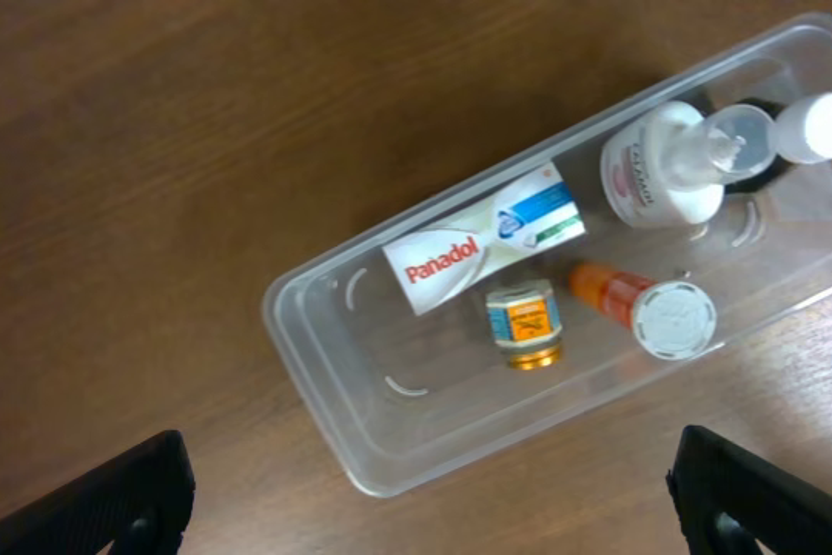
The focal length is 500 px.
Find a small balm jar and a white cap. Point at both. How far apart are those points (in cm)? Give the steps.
Small balm jar: at (526, 329), depth ≈ 31.3 cm
White cap: at (821, 124), depth ≈ 22.4 cm
Difference across the image ≈ 15.6 cm
Depth difference = 31.3 − 22.4 = 8.9 cm
Total distance = √(difference across the image² + depth difference²) = √(15.6² + 8.9²) = 18.0 cm
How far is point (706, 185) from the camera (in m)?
0.23
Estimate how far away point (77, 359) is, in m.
0.37
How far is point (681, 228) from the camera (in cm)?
34.7
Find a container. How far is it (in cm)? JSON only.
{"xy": [421, 403], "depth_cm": 36.7}
